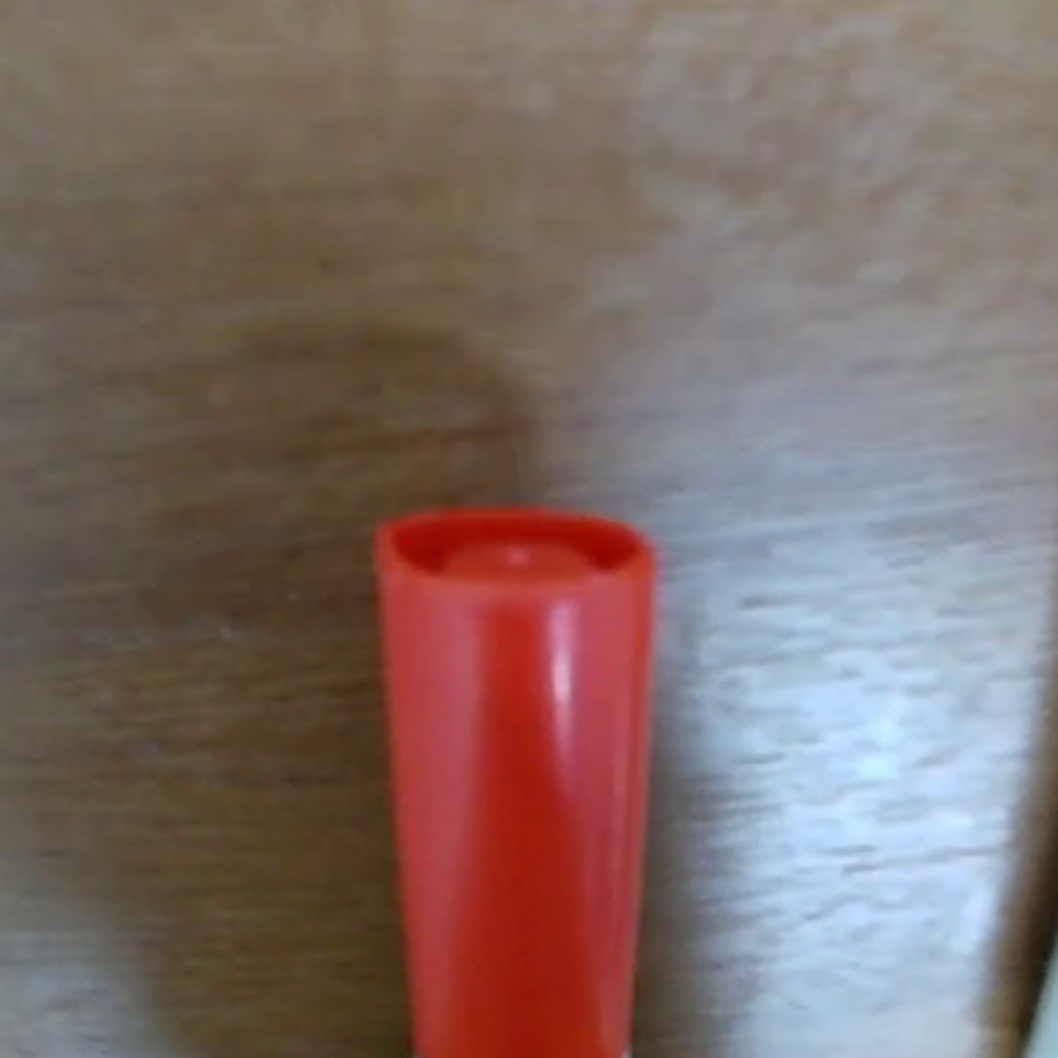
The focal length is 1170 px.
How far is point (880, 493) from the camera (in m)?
0.084
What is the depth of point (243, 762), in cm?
8.5
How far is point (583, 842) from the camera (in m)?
0.066
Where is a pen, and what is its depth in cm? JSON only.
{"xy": [518, 611], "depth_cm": 6.1}
